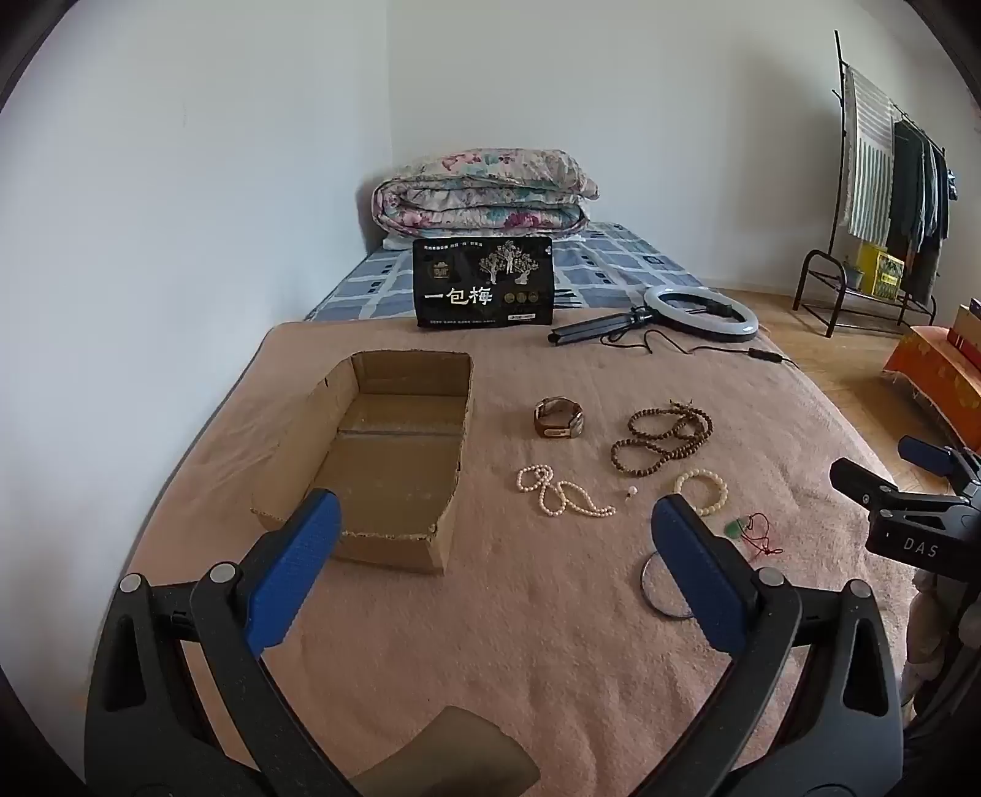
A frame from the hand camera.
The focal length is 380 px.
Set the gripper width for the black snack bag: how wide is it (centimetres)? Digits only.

15.0

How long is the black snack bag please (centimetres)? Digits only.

23.5

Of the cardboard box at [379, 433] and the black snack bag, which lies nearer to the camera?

cardboard box

